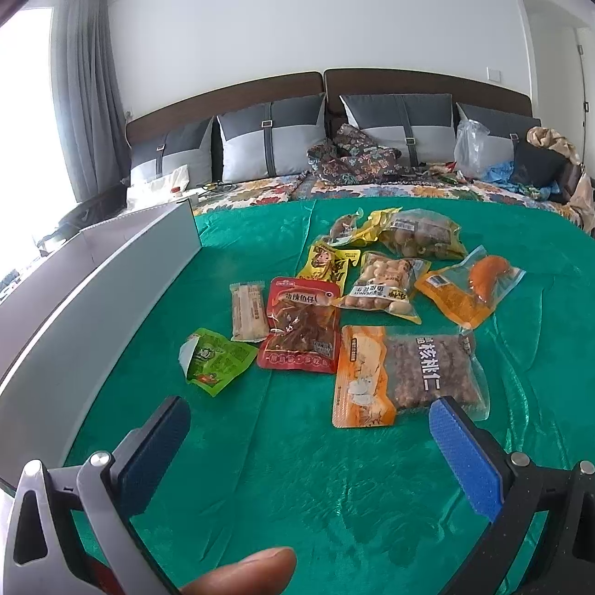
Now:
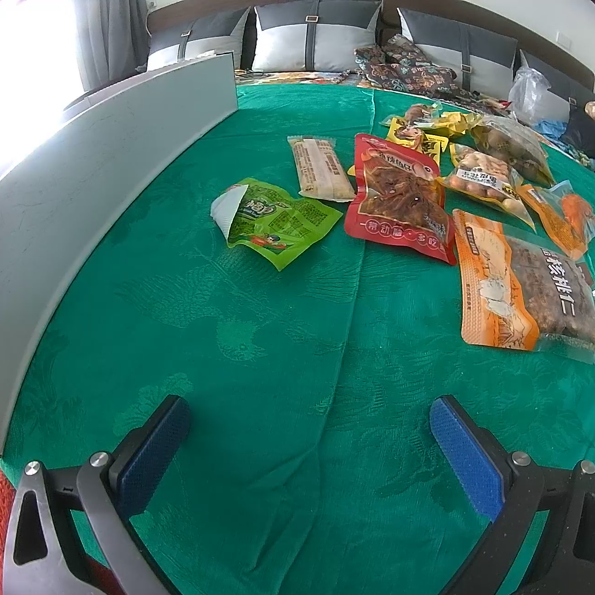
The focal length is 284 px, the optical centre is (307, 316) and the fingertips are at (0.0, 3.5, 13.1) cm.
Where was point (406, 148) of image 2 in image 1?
[312, 280]
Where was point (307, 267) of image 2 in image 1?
[235, 392]
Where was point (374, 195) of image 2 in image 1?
[278, 333]
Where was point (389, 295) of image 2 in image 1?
[282, 405]
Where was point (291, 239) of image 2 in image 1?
[223, 375]
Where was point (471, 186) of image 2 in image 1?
[362, 301]
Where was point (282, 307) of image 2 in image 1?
[219, 419]
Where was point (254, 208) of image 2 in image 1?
[203, 354]
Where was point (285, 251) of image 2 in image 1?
[217, 385]
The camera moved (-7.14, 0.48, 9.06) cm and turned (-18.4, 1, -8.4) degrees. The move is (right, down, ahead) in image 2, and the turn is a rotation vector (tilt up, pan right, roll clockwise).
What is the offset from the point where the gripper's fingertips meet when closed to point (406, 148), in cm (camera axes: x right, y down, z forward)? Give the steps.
Match in image 1: (312, 280)
Lens distortion: too large to triangulate
Depth by eye ~ 19.7 cm
Right of the camera ~ 8.2 cm
Down from the camera ~ -14.1 cm
From the fingertips = (right, down, depth) - fingertips = (8.2, -14.1, 19.7) - (0.0, 3.5, 13.1) = (8.2, -17.6, 6.6) cm
Between the fingers? no
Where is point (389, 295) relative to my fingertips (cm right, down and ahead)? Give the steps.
Match in image 1: (282, 405)
Lens distortion: small
Corrected for the turn = (282, 405) rotated by (18.4, -1, 8.4) degrees = (273, 307)
Parallax in x = 273 - 389 = -116 px
Pixels from centre = 273 - 307 = -34 px
Depth = (focal length * move right - pixels from centre * move ahead) / parallax = (284 * (-7.14) - (-34) * 9.06) / (-116) = (-2027.76 - (-308.04)) / (-116) = -1719.72 / (-116) = 14.8 cm
Right of the camera = (x - centre x) * depth / focal length = (389 - 307) * 14.8 / 284 = 4.3 cm
Down from the camera = (y - centre y) * depth / focal length = (295 - 316) * 14.8 / 284 = -1.1 cm
From the fingertips = (right, down, depth) - fingertips = (4.3, -1.1, 14.8) - (0.0, 3.5, 13.1) = (4.3, -4.6, 1.7) cm
Between the fingers? no
